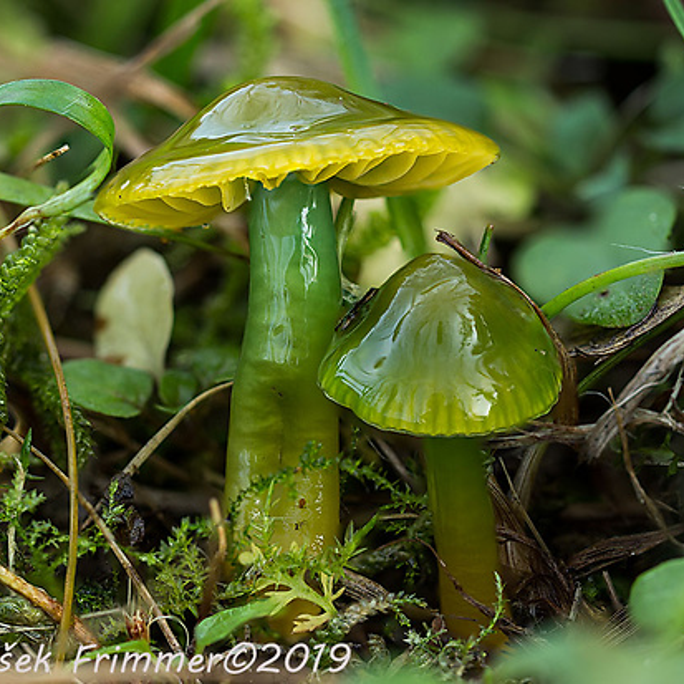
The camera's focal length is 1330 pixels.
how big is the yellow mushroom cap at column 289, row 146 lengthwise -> It measures roughly 3 cm.
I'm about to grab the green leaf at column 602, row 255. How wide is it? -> Maybe 1 cm.
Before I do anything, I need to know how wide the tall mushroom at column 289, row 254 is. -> Around 3 cm across.
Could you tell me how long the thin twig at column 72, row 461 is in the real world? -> Somewhere around 3 cm.
